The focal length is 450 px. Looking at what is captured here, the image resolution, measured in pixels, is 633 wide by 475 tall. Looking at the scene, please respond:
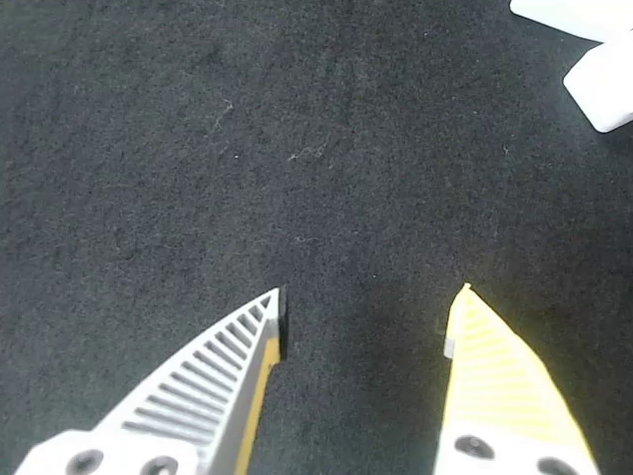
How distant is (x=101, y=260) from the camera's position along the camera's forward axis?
0.179 metres

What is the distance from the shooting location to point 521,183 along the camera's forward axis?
7.20 inches

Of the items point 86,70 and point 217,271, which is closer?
point 217,271

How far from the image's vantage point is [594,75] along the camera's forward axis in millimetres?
176

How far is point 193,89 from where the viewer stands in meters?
0.195

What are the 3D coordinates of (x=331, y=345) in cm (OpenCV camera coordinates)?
(0.6, 4.0, 17.0)

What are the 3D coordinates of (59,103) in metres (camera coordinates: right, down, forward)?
(-0.112, -0.058, 0.195)

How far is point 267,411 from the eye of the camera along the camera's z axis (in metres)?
0.165

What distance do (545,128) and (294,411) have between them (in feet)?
0.492

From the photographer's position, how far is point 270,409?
6.51 inches

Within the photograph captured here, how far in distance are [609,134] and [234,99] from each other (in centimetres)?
15.6

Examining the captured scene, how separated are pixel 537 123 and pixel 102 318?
0.191 m

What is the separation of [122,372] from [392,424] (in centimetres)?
10.1

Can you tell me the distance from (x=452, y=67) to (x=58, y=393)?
20.4 centimetres

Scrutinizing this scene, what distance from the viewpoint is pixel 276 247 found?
179mm

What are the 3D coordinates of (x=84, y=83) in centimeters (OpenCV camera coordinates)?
(-10.2, -6.8, 19.7)

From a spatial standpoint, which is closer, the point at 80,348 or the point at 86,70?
the point at 80,348

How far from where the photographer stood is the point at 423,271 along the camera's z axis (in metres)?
0.176

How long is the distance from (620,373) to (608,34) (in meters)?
0.135

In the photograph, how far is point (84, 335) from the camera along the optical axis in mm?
173
